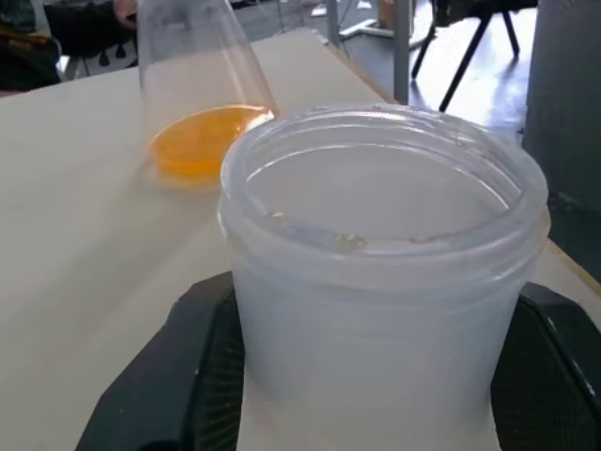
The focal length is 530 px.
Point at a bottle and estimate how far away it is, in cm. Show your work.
Location: (200, 114)
Edges: (140, 65), (252, 52)
Size in the image = √((252 - 140)² + (65 - 52)²) = 113 px
Real size ≈ 6.4 cm
Depth = focal length × real size / size in the image = 530 × 6.4 / 113 = 30.0 cm
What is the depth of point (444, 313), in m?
0.069
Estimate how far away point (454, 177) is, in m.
0.092
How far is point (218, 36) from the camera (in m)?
0.290
